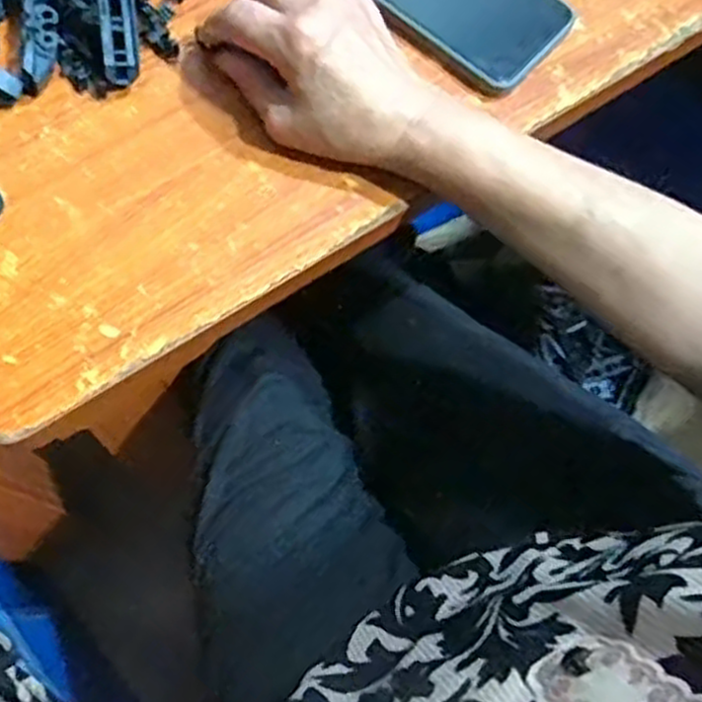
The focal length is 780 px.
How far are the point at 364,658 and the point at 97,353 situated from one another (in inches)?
8.10

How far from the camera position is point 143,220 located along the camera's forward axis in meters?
0.418

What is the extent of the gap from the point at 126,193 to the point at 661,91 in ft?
1.734

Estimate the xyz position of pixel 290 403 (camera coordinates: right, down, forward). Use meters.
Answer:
(-0.046, 0.038, 0.570)

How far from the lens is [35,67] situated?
0.428 meters

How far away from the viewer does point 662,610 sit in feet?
0.958

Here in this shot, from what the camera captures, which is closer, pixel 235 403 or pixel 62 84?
pixel 62 84

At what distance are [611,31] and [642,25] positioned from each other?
0.020 m

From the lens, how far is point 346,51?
0.403 metres

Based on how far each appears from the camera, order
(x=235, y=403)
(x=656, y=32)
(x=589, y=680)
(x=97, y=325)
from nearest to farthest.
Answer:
(x=589, y=680) → (x=97, y=325) → (x=656, y=32) → (x=235, y=403)

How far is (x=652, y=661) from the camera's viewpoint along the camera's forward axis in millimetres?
284

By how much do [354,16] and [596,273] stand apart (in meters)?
0.182

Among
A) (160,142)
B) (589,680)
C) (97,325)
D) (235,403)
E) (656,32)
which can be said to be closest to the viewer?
(589,680)

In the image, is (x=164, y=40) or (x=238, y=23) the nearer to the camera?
(x=238, y=23)

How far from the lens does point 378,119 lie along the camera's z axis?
41.0 cm

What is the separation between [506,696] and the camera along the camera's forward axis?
29.3 cm

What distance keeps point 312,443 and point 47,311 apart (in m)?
0.235

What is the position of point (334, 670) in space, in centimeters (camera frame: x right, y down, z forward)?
(-1.0, 15.9, 38.8)

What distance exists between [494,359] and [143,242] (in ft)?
0.889

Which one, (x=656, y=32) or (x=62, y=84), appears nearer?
(x=62, y=84)

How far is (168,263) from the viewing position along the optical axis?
16.24 inches

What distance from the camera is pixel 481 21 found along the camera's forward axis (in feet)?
1.531

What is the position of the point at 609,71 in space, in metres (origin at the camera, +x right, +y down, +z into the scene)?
(0.152, -0.167, 0.487)
